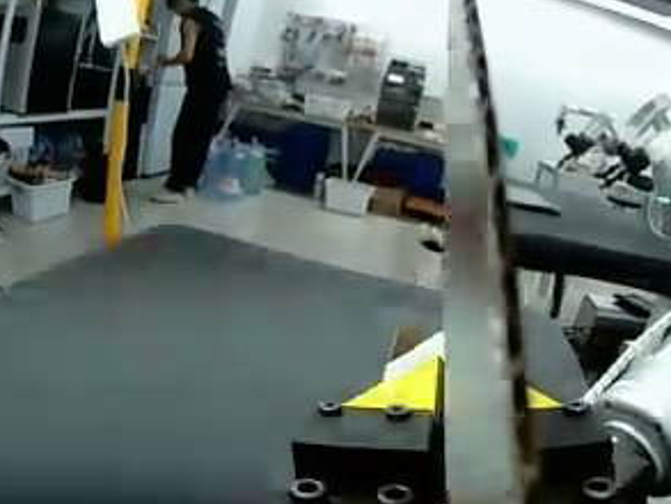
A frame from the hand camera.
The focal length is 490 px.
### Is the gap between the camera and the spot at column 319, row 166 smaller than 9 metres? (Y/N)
Y.

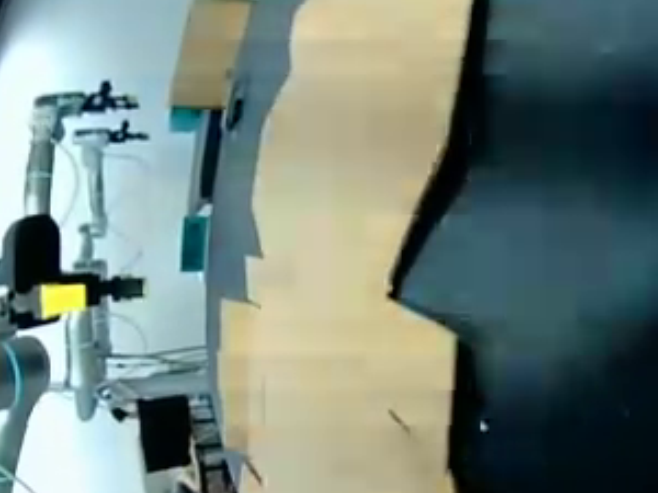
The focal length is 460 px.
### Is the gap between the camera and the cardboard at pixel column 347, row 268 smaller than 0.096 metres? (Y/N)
N.

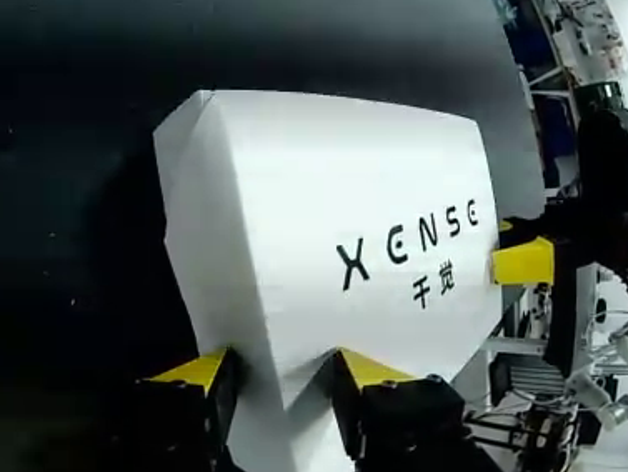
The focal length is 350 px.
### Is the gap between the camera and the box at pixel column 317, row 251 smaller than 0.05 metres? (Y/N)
N.

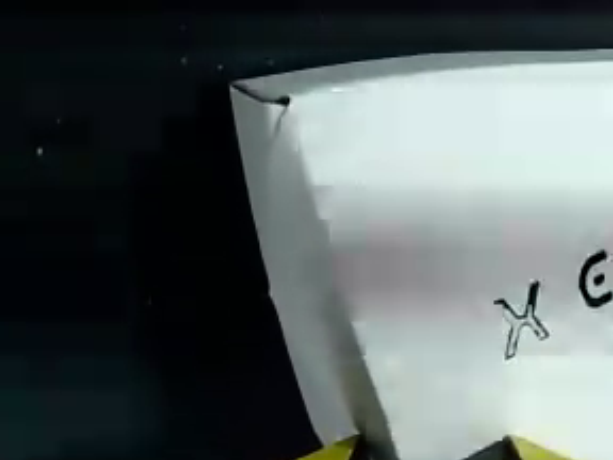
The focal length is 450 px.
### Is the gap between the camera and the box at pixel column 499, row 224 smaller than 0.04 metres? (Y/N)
N.

